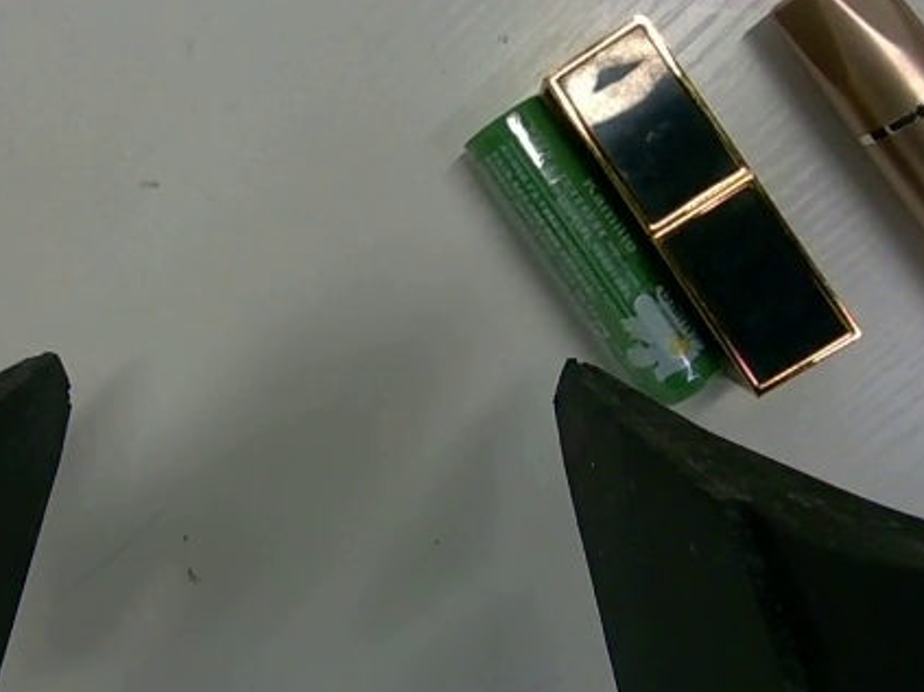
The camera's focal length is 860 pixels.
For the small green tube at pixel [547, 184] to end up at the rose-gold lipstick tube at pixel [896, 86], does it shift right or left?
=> Right.
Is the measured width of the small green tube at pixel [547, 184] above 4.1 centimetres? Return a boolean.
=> False
